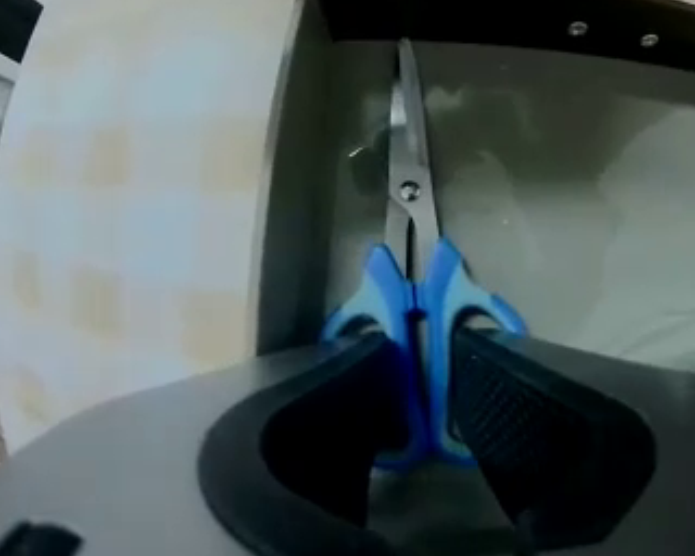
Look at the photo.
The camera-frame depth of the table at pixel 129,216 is 14 cm.
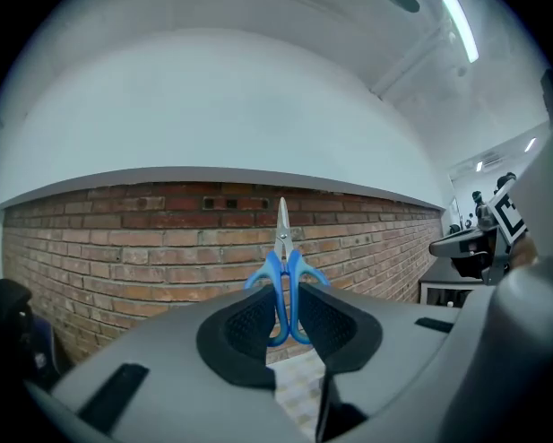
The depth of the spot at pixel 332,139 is 48 cm.
